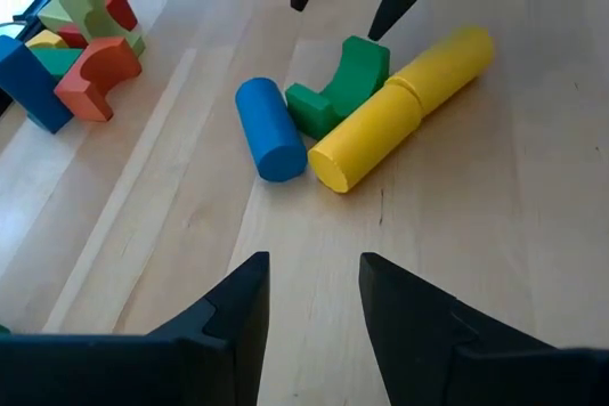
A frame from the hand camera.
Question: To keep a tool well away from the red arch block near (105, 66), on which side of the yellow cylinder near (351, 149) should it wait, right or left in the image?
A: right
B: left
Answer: A

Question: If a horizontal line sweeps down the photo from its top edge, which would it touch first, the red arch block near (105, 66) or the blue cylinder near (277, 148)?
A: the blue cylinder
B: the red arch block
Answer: B

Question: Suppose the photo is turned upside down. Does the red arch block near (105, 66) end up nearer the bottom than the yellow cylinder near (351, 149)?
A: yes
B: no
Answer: A

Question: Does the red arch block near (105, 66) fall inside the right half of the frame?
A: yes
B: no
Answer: B

